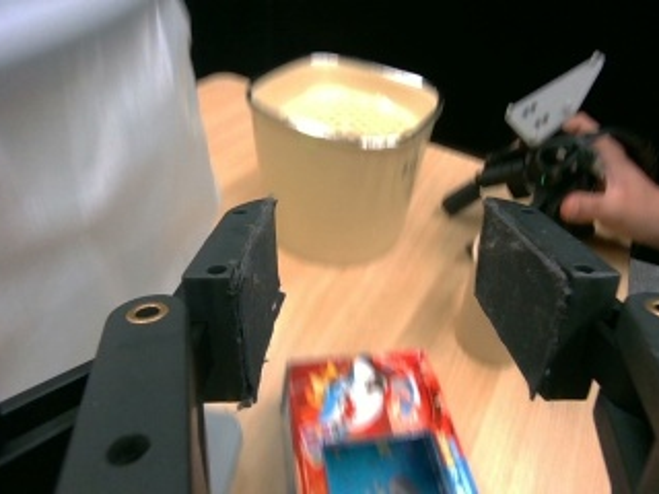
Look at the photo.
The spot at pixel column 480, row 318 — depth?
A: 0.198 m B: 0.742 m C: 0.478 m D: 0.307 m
D
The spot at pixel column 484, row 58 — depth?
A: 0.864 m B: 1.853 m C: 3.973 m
A
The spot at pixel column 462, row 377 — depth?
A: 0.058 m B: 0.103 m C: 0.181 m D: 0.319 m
D
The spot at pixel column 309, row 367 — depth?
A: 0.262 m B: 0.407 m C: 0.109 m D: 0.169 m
A
